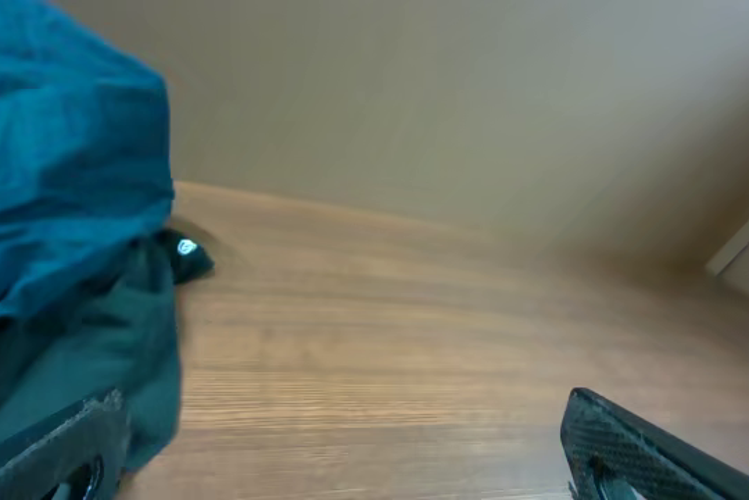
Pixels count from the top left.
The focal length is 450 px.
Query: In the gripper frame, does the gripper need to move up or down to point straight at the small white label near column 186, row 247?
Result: Down
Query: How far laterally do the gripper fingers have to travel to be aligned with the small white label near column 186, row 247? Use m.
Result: 0.152 metres to the left
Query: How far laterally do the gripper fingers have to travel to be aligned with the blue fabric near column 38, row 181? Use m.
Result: 0.192 metres to the left
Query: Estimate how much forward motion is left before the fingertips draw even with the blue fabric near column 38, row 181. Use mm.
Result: Approximately 194 millimetres
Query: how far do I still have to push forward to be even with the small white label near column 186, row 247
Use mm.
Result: Approximately 307 millimetres
